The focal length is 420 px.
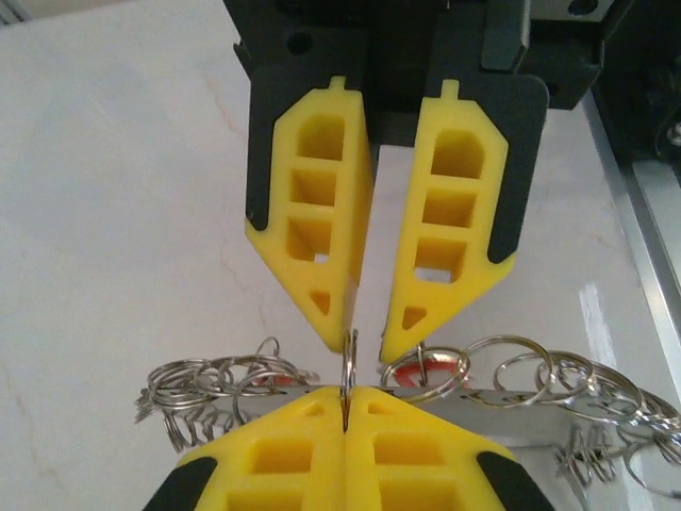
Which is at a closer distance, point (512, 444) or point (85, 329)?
point (512, 444)

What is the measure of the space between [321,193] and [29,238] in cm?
37.3

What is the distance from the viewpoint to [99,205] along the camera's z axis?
1.199 ft

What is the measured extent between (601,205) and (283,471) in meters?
0.270

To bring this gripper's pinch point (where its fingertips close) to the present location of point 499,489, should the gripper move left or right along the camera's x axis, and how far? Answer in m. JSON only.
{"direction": "right", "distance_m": 0.019}

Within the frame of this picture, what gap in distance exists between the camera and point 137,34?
0.505m

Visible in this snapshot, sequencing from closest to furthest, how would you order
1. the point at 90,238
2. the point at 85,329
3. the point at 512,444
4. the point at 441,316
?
the point at 441,316, the point at 512,444, the point at 85,329, the point at 90,238

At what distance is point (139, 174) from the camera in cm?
37.5

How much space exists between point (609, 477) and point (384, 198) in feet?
0.666

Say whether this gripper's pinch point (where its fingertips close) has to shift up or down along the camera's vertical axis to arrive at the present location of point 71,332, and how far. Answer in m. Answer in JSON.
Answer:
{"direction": "down", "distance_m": 0.022}

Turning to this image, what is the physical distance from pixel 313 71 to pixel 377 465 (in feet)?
0.272

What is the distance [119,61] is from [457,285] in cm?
53.4

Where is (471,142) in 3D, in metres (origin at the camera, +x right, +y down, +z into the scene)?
(0.029, -0.025, 0.094)

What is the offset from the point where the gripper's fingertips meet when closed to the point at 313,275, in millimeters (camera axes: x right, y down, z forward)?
(-8, -30, 7)

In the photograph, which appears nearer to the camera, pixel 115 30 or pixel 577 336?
pixel 577 336

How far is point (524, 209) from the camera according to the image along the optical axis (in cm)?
9.1

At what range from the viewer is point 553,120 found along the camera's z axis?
30.6 centimetres

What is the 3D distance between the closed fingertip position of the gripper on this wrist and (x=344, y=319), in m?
0.021

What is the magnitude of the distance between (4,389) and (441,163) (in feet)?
1.124

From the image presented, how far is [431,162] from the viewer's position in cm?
9.3

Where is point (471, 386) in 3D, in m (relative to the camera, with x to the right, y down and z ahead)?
(0.072, 0.072, 0.229)

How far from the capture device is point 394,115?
0.132 meters

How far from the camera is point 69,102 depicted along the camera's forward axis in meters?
0.462

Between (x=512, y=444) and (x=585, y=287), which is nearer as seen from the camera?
(x=512, y=444)

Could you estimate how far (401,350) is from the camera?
99 mm

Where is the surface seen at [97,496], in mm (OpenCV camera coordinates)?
(-142, 141, 241)

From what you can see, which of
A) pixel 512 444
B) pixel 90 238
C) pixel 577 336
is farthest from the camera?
pixel 90 238
